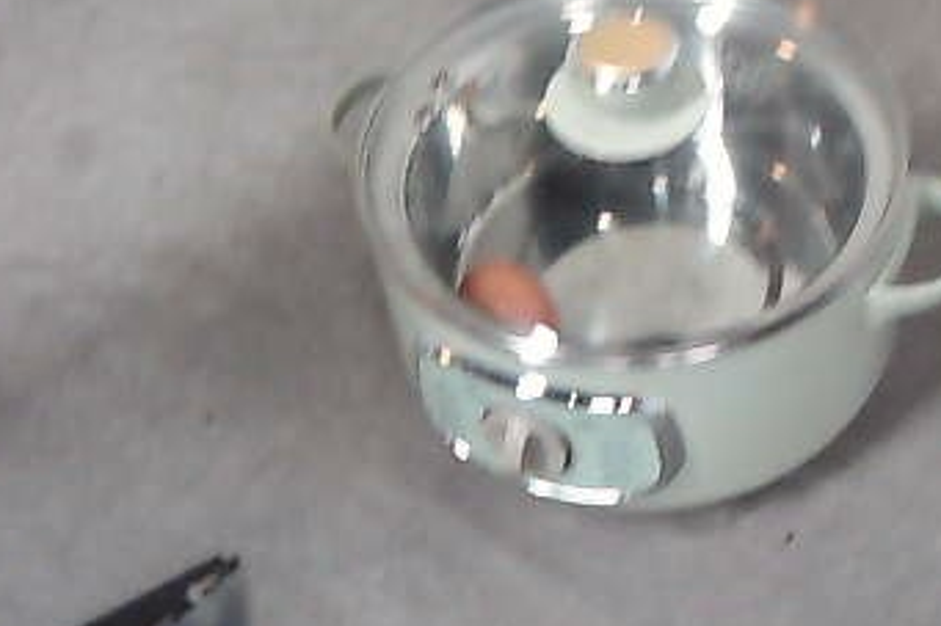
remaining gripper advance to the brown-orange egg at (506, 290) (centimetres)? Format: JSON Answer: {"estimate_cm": 41.7}
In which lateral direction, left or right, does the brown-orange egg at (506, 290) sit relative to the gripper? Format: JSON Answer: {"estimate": "left"}
